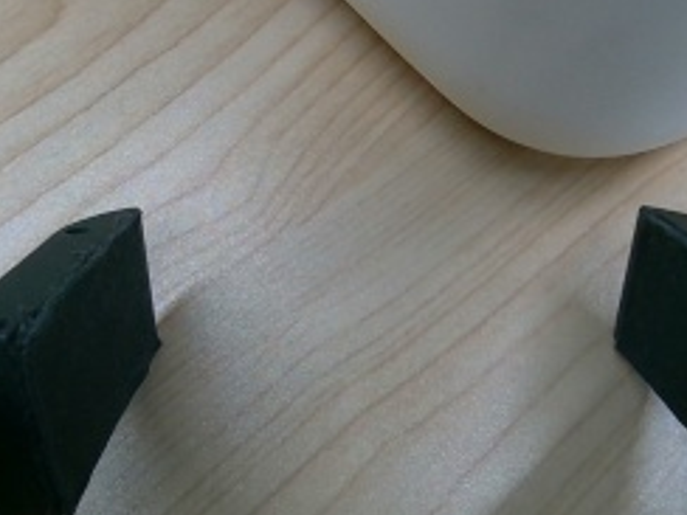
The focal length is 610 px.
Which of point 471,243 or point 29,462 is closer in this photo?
point 29,462

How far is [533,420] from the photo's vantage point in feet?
0.332

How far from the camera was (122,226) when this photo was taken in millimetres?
86

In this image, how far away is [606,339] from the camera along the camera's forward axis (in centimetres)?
10.7

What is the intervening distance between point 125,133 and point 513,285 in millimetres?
81

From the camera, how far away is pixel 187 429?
100mm

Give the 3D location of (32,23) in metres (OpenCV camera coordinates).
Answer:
(-0.067, -0.051, 0.133)

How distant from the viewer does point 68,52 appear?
5.14 inches

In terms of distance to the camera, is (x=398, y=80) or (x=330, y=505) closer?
(x=330, y=505)

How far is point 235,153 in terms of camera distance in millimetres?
121

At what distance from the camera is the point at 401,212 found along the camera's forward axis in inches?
4.60

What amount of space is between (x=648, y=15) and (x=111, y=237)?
0.072 metres

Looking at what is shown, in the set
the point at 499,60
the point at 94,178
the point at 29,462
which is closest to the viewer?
the point at 29,462

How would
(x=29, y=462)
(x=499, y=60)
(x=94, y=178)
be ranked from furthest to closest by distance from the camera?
(x=94, y=178) > (x=499, y=60) > (x=29, y=462)

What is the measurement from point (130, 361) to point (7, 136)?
0.064 meters

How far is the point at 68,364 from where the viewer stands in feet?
0.231

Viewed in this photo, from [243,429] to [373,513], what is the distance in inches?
0.97

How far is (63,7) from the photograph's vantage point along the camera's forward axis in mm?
136

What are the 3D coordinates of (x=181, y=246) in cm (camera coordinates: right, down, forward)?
(-3.0, -0.2, 11.3)

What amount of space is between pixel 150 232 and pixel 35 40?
0.054 m

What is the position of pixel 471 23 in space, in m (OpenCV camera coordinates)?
(0.019, -0.035, 0.091)

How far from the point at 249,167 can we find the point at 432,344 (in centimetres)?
4.9

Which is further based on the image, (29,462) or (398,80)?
(398,80)
